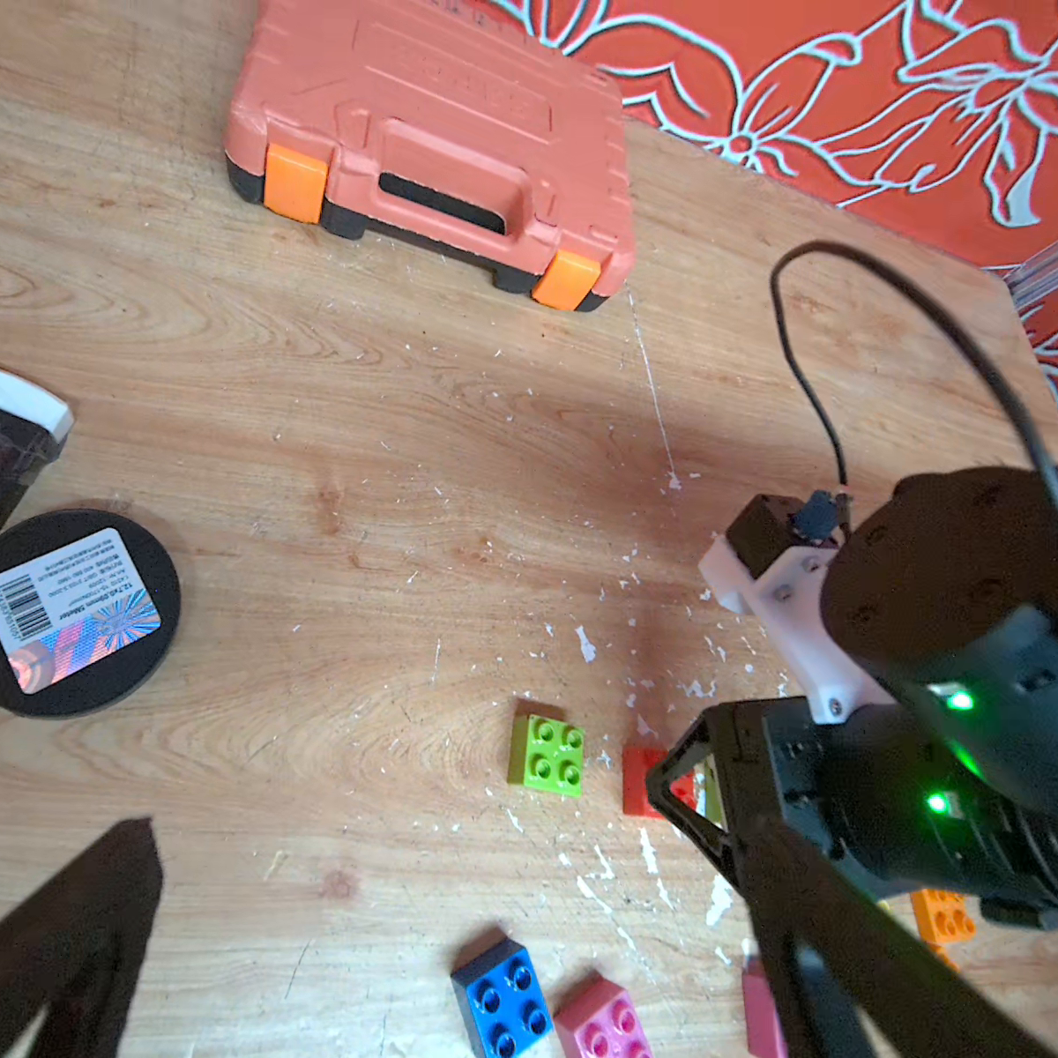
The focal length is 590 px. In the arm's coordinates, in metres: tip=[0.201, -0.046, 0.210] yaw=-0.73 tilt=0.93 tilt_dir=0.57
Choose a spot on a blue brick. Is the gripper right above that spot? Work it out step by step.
Blue brick: at (498, 989)
Going straight down, the gripper lands at: (295, 812)
Gap right in the picture ≈ 0.086 m
Gap up in the picture ≈ -0.062 m
Picture right, in the arm's axes = (cos(yaw), sin(yaw)) = (cos(-0.73), sin(-0.73)) = (0.745, -0.667)
Picture up, in the arm's axes = (-sin(yaw), cos(yaw)) = (0.667, 0.745)
Move = gap right * picture right + gap up * picture up = 0.086 * (0.745, -0.667) + (-0.062) * (0.667, 0.745) = (0.023, -0.104) m
Target = tip + move = (0.201, -0.046) + (0.023, -0.104) = (0.224, -0.150) m
Distance to move = sqrt(0.023^2 + (-0.104)^2) = 0.107 m
Lined up (within 0.02 m)? 0.107 >= 0.02, so no
